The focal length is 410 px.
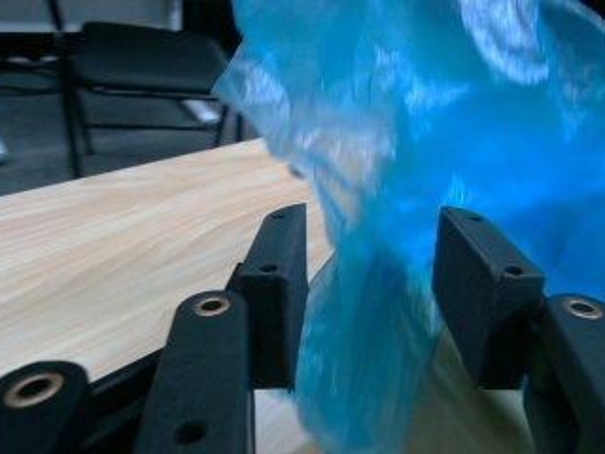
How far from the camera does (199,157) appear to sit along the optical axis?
1.617 ft

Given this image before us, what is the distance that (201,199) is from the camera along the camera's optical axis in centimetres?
43.6

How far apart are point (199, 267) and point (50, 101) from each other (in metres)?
1.631

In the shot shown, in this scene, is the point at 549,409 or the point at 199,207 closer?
the point at 549,409

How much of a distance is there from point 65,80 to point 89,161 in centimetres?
46.7

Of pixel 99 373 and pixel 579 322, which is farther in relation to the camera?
pixel 99 373

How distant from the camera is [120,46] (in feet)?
3.591

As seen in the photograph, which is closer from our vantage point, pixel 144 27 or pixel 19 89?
pixel 144 27

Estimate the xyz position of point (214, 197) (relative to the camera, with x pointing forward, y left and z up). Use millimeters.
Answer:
(442, 91, 31)

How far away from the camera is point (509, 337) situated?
7.4 cm

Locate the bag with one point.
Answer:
(464, 123)

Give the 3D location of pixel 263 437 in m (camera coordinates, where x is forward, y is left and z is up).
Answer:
(0.266, 0.024, -0.136)

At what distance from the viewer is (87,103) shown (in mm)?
1609

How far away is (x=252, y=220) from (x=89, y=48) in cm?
89.8

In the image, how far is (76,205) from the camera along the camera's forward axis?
394 mm

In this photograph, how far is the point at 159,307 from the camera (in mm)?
327

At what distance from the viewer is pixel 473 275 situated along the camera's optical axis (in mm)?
81

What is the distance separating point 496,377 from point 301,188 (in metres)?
0.419
